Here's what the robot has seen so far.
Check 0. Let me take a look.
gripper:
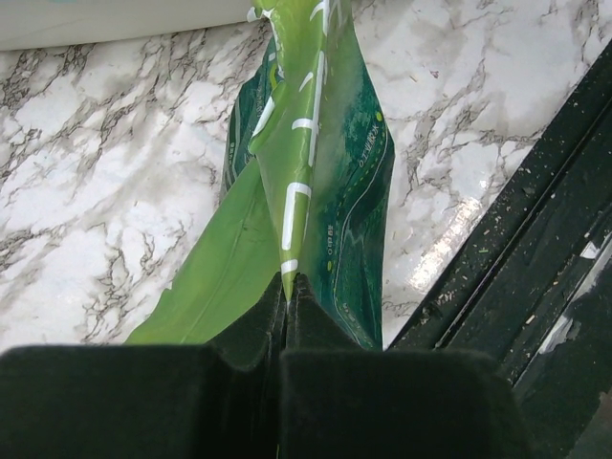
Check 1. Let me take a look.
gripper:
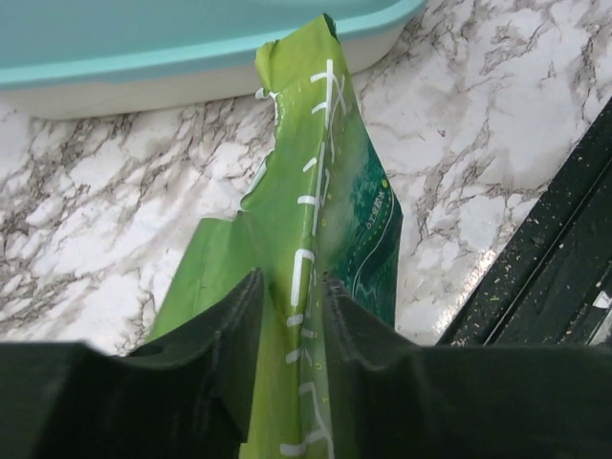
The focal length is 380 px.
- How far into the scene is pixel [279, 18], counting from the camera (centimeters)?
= 28.4
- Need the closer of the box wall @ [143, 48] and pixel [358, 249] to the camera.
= pixel [358, 249]
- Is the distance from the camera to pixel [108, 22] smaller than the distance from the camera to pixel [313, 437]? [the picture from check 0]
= no
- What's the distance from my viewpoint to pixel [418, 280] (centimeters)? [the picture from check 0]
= 31.0
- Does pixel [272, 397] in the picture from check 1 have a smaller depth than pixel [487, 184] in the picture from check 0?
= yes
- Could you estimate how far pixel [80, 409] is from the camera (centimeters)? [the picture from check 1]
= 3.5
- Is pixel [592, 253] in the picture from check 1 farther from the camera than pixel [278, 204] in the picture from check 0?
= yes
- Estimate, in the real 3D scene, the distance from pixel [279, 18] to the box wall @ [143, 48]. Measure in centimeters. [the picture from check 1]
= 10.9
